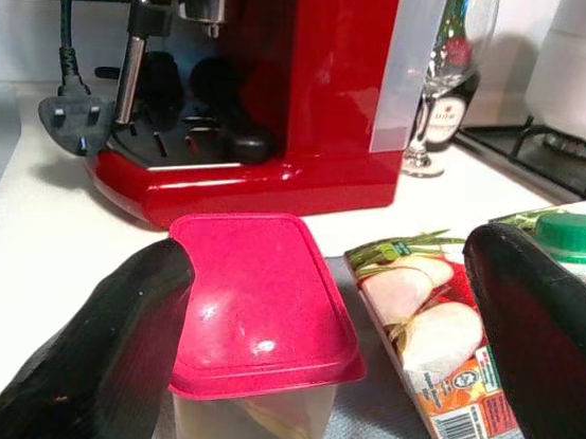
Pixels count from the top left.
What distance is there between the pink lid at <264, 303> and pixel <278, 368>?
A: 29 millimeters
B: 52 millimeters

A

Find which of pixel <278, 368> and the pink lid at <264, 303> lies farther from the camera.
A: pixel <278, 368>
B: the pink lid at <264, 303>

B

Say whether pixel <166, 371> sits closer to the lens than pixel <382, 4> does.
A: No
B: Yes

B

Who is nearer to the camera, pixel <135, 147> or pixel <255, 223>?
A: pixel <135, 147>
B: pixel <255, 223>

B

